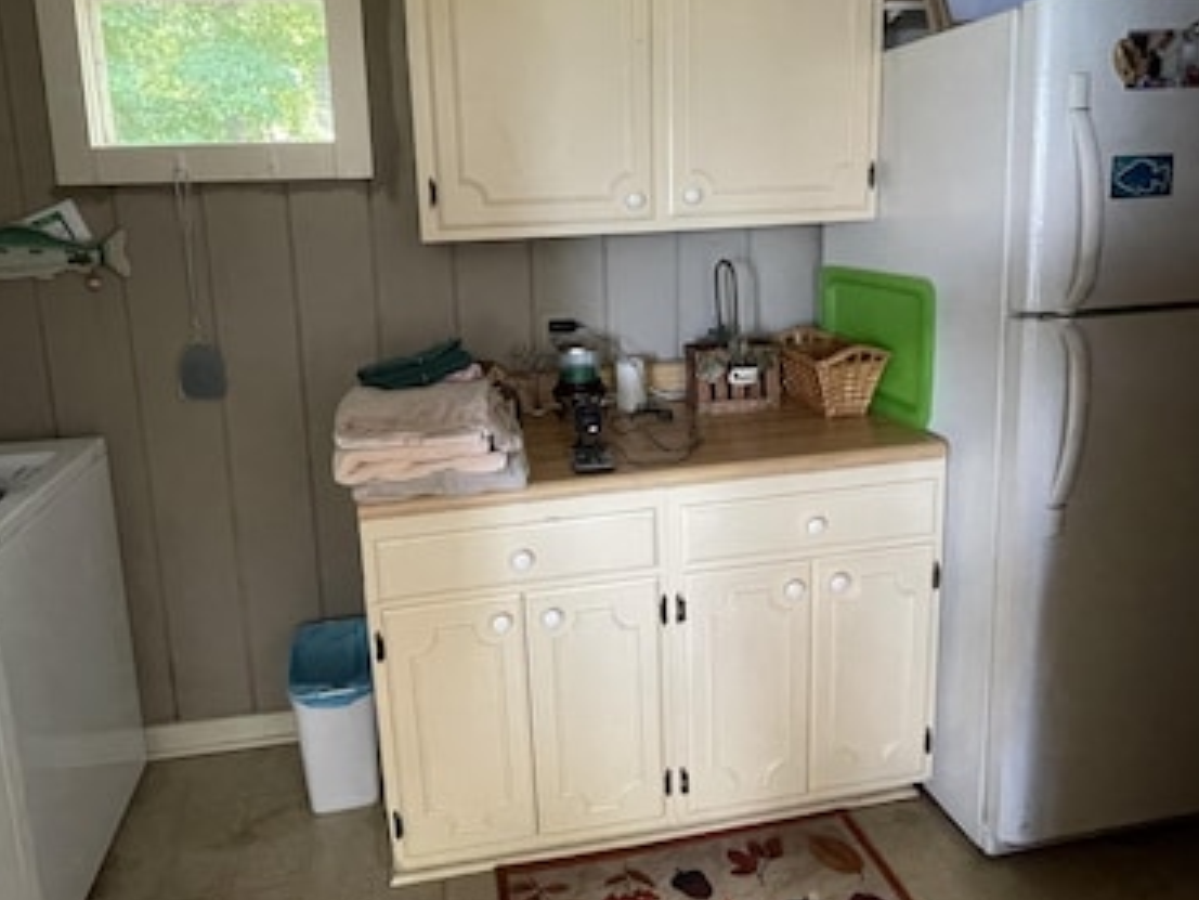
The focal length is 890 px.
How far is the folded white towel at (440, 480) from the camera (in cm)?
167.6
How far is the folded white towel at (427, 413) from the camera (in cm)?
174.3
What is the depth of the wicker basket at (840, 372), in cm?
199.6
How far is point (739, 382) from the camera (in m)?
2.07
